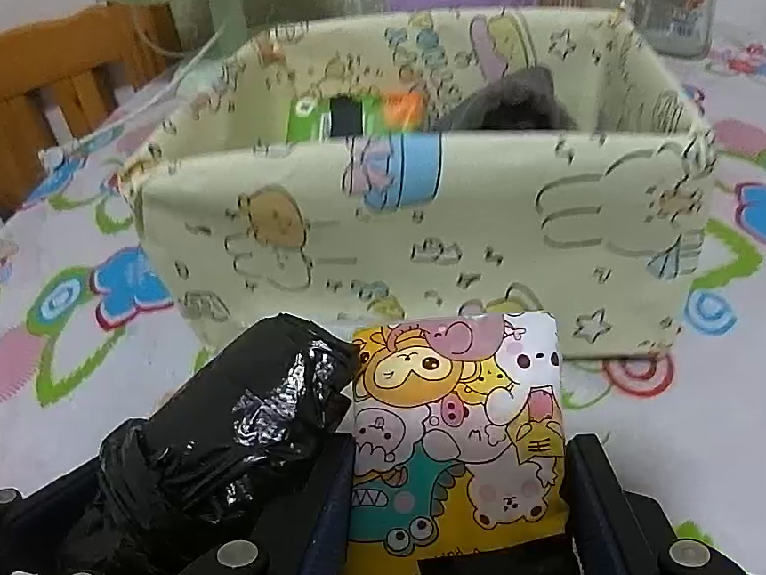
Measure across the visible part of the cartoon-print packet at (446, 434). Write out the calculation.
Physical size ≈ 4.4 cm
Opposite edges: (355, 440), (562, 428)
Size in pixels = √((562 − 355)² + (440 − 428)²) = 207 px
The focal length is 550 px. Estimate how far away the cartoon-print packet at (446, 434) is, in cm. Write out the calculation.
Distance from the camera = focal length × physical size ÷ size in pixels = 550 × 4.4 ÷ 207 = 11.7 cm
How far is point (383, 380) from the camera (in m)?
0.120
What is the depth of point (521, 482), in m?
0.106
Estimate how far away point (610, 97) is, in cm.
24.4
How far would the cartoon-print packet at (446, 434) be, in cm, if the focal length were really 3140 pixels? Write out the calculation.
Distance from the camera = focal length × physical size ÷ size in pixels = 3140 × 4.4 ÷ 207 = 66.7 cm
